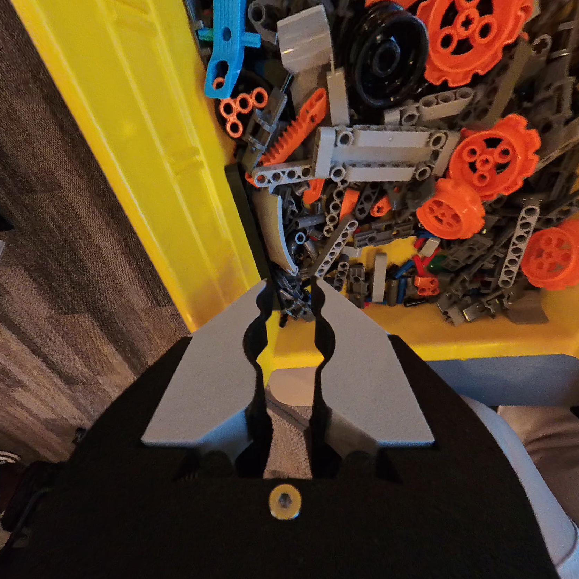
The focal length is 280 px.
(1) How far off is the yellow bin at (133, 117) from whoever took this picture in inches?
Solution: Roughly 3.9 inches from the viewpoint.
(2) How far off is the blue lever at (227, 33) from whoever took this picture in inches?
Solution: Roughly 5.2 inches from the viewpoint.
(3) How far off is the black wheel at (383, 59) from whoever took this picture in inches?
Solution: Roughly 5.0 inches from the viewpoint.
(4) How far off is pixel (216, 372) from whoever took this picture in inches?
Solution: Roughly 3.2 inches from the viewpoint.
(5) How far off is pixel (147, 431) from whoever took this picture in inches?
Solution: Roughly 2.5 inches from the viewpoint.
(6) How far off is pixel (0, 267) from whoever took this picture in inches?
Solution: Roughly 46.6 inches from the viewpoint.
